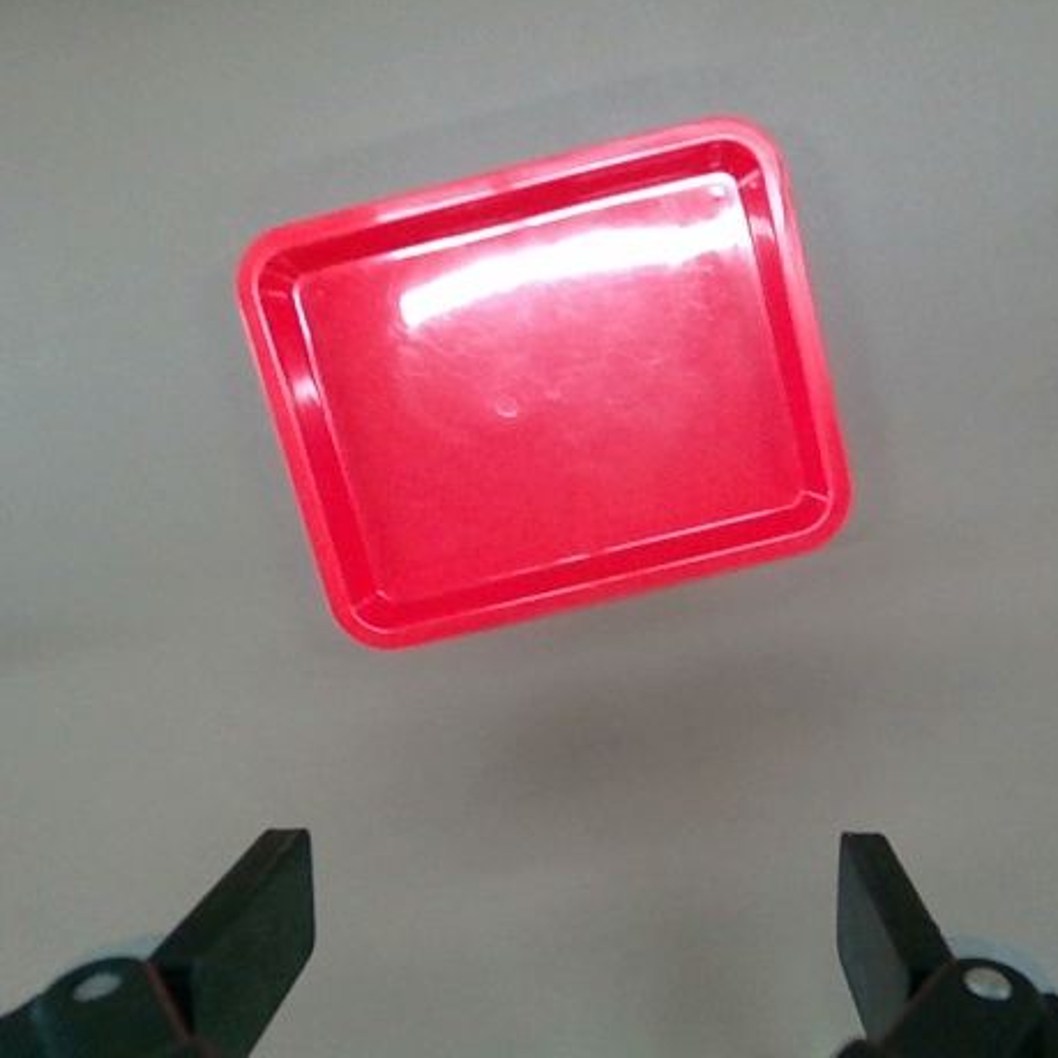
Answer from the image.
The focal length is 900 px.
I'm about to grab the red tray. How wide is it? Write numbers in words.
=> three hundred twenty-six millimetres
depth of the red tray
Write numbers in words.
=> five hundred sixty-two millimetres
